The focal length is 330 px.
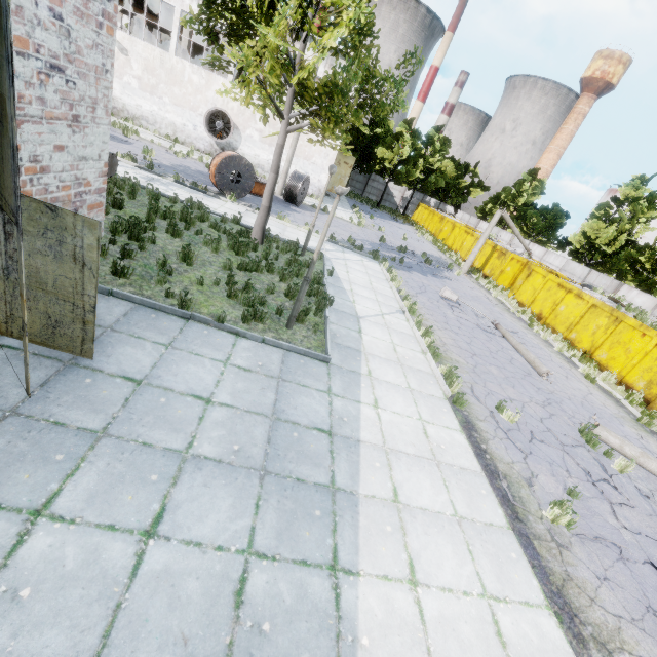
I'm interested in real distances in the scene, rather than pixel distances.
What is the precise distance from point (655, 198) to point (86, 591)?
37.3 meters

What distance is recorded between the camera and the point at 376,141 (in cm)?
3944

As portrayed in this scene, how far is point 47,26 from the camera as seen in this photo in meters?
4.94

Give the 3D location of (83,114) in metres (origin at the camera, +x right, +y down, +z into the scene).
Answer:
(-4.64, -4.06, 6.23)

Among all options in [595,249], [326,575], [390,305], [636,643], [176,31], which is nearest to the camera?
[326,575]

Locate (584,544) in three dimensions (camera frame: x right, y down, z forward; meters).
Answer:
(4.24, 3.57, 5.43)

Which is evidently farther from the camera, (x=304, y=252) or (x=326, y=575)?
(x=304, y=252)

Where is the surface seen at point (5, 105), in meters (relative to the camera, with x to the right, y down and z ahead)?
(-2.58, -1.79, 2.63)

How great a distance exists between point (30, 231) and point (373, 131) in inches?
2108

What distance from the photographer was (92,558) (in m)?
2.97

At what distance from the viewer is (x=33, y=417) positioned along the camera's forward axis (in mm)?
3834

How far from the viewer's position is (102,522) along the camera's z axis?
3.23 meters

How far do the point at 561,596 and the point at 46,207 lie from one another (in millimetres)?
8063

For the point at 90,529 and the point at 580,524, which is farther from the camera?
the point at 580,524

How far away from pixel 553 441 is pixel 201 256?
1041 cm

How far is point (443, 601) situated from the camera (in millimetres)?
3814

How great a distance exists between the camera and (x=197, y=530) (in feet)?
11.4

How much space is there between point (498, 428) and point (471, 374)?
2251 mm

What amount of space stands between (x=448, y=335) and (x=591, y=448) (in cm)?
496

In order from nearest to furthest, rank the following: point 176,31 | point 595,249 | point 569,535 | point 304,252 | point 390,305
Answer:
point 569,535 < point 390,305 < point 304,252 < point 176,31 < point 595,249

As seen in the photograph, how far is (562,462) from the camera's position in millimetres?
7324

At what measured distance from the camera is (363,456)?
207 inches

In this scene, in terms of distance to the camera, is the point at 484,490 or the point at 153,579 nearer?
the point at 153,579
